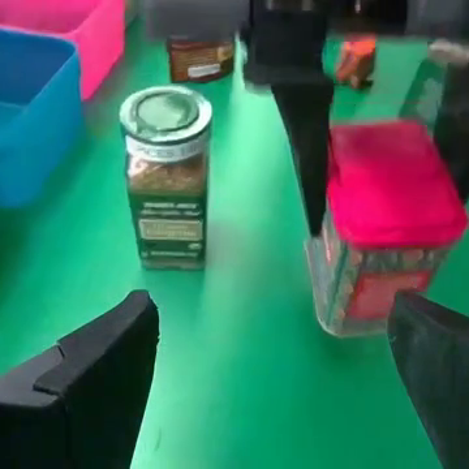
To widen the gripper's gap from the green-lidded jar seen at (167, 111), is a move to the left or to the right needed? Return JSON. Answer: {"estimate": "right"}
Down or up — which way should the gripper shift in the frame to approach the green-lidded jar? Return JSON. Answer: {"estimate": "up"}
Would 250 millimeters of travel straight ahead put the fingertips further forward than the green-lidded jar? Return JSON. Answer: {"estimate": true}
